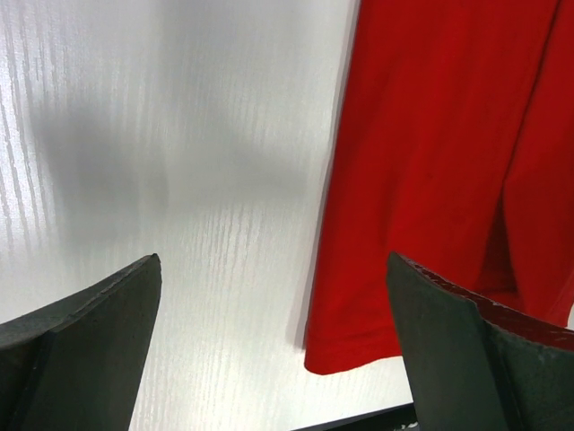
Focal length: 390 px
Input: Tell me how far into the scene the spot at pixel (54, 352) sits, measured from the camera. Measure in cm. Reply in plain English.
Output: The range from the camera to the spot at pixel (54, 352) is 7.5 cm.
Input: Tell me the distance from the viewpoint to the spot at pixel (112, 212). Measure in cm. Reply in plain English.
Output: The distance between the lens and the spot at pixel (112, 212) is 15.5 cm.
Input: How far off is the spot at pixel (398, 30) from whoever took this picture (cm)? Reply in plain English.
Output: The spot at pixel (398, 30) sits 17.0 cm from the camera.
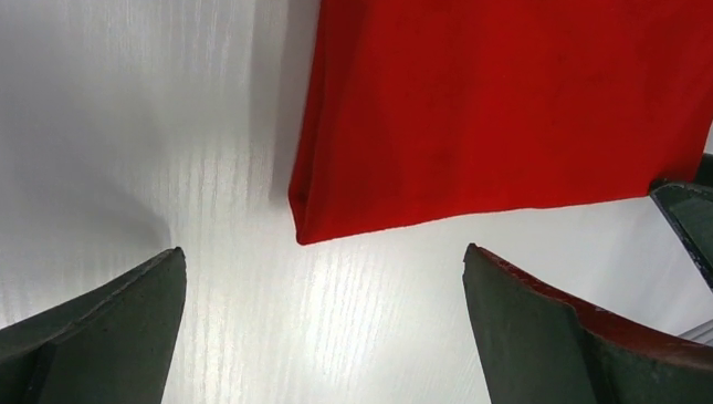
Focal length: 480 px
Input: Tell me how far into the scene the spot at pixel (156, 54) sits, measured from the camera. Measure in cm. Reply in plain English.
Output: The range from the camera to the spot at pixel (156, 54) is 12.0 cm.
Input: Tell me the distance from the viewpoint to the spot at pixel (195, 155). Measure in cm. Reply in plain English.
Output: The distance between the lens and the spot at pixel (195, 155) is 13.9 cm.
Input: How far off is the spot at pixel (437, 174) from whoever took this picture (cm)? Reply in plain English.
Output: The spot at pixel (437, 174) sits 17.8 cm from the camera.
